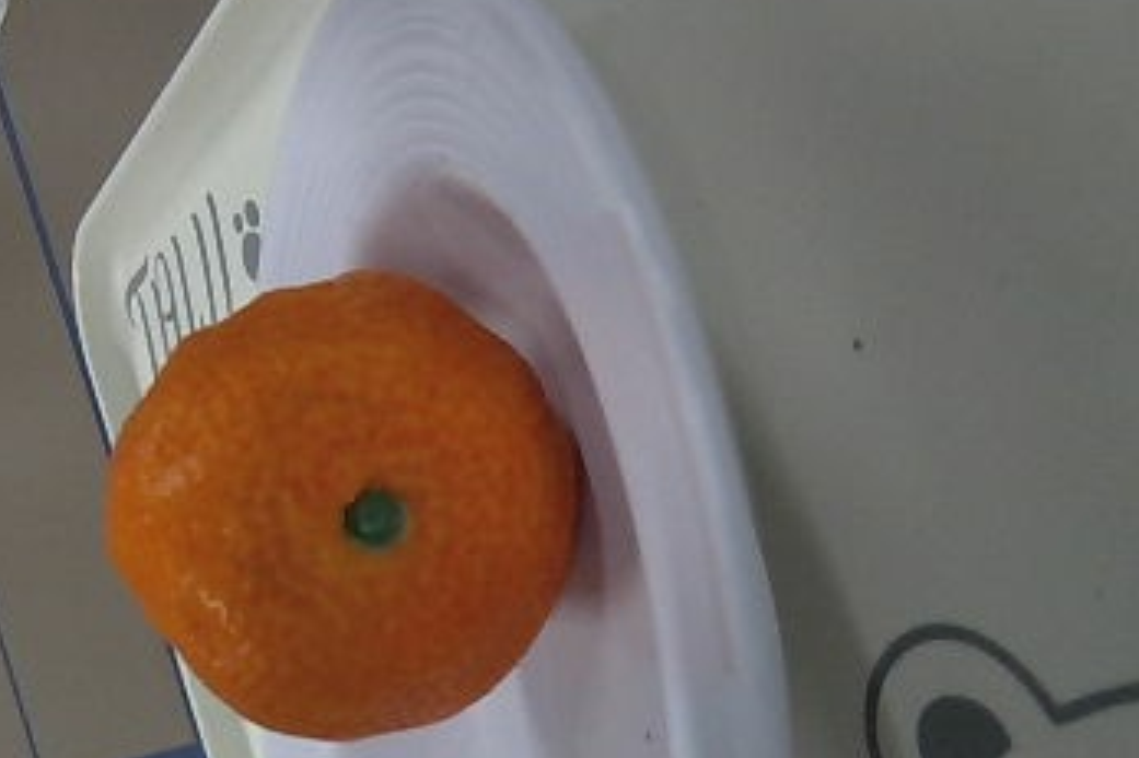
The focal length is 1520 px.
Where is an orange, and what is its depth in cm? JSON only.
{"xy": [346, 474], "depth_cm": 21.0}
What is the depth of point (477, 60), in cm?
20.2
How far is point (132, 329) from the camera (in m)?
0.432
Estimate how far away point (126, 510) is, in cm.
22.4
